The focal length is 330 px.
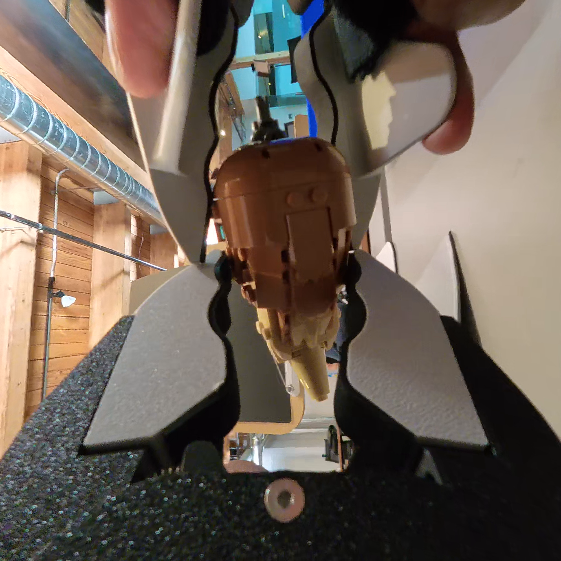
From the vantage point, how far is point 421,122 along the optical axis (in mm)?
99

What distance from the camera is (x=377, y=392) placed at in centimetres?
7.0

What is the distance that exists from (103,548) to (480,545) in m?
0.052

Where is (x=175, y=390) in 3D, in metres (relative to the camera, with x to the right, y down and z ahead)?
(-0.023, 0.024, 0.072)

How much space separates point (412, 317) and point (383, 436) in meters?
0.036

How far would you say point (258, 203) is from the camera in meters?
0.097

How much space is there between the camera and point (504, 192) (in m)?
0.173

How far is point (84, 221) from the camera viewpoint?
3.697m

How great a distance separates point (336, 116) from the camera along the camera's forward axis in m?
0.122

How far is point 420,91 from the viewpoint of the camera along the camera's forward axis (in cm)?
9.6

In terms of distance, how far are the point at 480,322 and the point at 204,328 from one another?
195 millimetres

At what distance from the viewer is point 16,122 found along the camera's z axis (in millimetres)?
2012

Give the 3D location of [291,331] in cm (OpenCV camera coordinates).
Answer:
(0.4, 1.8, 11.8)

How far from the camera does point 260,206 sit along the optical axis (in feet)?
0.320

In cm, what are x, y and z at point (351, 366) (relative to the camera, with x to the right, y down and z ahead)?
(1.7, 2.0, 7.7)
